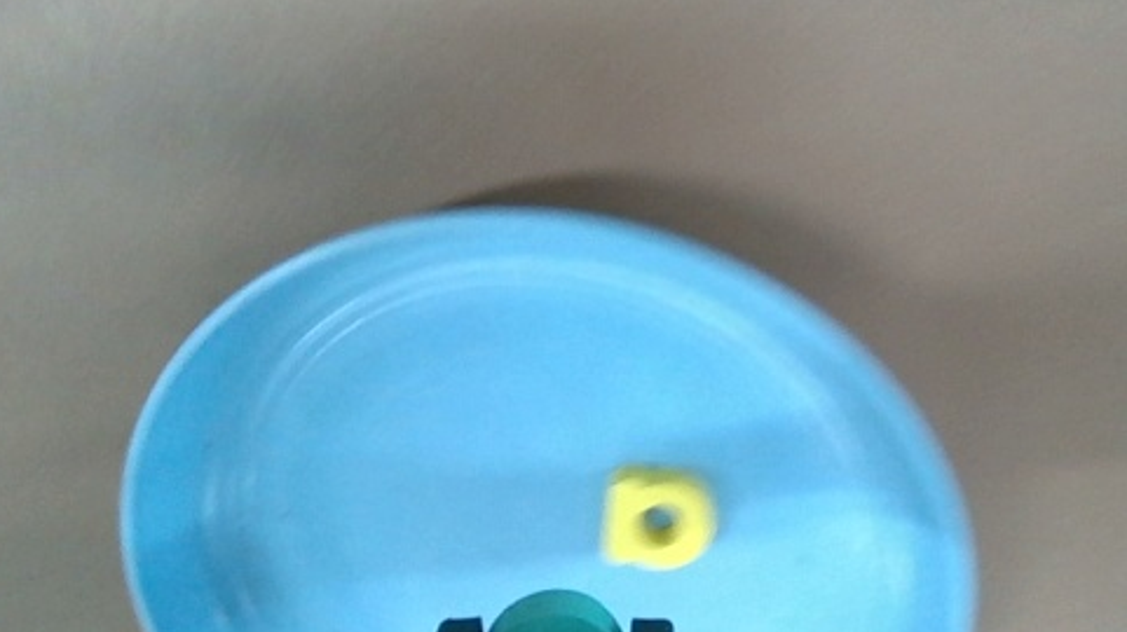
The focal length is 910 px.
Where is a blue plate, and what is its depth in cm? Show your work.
Location: (376, 452)
Edges: (124, 499), (951, 477)
Apparent size = sqrt((951 - 124)^2 + (499 - 477)^2) = 827 px
Actual size ≈ 18.4 cm
Depth = focal length * actual size / apparent size = 910 * 18.4 / 827 = 20.2 cm
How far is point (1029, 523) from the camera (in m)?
0.219
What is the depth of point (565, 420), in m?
0.212
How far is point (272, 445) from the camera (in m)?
0.218
